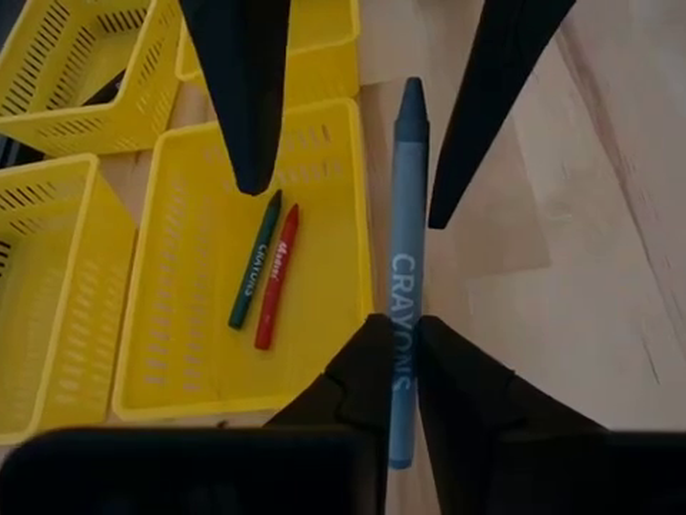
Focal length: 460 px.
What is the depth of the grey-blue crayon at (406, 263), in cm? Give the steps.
Physical size ≈ 8.9 cm
Edges: (400, 470), (413, 78)
Size in pixels = √((413 - 400)² + (470 - 78)²) = 392 px
Distance = focal length · physical size / size in pixels = 460 · 8.9 / 392 = 10.4 cm
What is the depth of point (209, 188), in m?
0.271
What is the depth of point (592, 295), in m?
0.232
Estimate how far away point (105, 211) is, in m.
0.263
